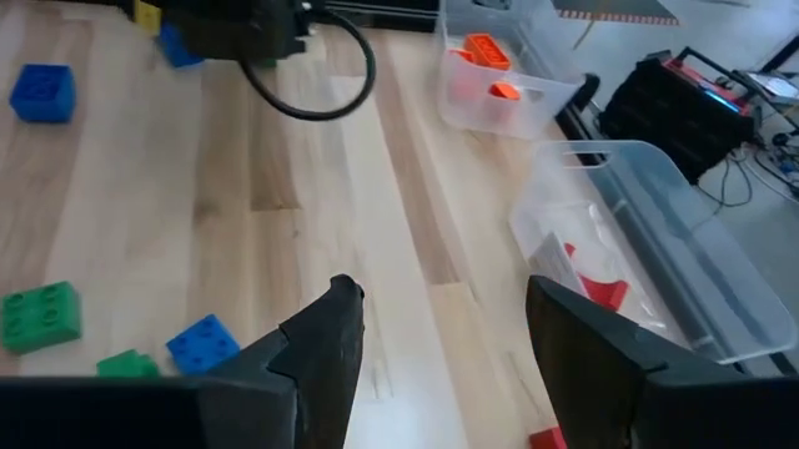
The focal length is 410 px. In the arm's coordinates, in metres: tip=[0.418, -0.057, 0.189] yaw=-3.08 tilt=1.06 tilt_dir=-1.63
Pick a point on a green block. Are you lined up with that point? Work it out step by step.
Green block: at (40, 309)
Spot straight below the gripper: (360, 444)
Offset right in the image ≈ -0.199 m
Offset up in the image ≈ 0.056 m
Image right, in the arm's axes = (cos(yaw), sin(yaw)) = (cos(-3.08), sin(-3.08)) = (-0.998, -0.062)
Image up, in the arm's axes = (-sin(yaw), cos(yaw)) = (0.062, -0.998)
Move = offset right × image right + offset up × image up = -0.199 × (-0.998, -0.062) + 0.056 × (0.062, -0.998) = (0.202, -0.044) m
Target = tip + move = (0.418, -0.057) + (0.202, -0.044) = (0.620, -0.101) m
Distance to move = √(0.202² + (-0.044)²) = 0.207 m
Lined up (within 0.02 m)? 0.207 ≥ 0.02, so no
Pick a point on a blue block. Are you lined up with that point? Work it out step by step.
Blue block: at (43, 94)
Spot straight below the gripper: (360, 444)
Offset right in the image ≈ -0.282 m
Offset up in the image ≈ 0.233 m
Image right, in the arm's axes = (cos(yaw), sin(yaw)) = (cos(-3.08), sin(-3.08)) = (-0.998, -0.062)
Image up, in the arm's axes = (-sin(yaw), cos(yaw)) = (0.062, -0.998)
Move = offset right × image right + offset up × image up = -0.282 × (-0.998, -0.062) + 0.233 × (0.062, -0.998) = (0.296, -0.215) m
Target = tip + move = (0.418, -0.057) + (0.296, -0.215) = (0.714, -0.272) m
Distance to move = √(0.296² + (-0.215)²) = 0.366 m
Lined up (within 0.02 m)? 0.366 ≥ 0.02, so no
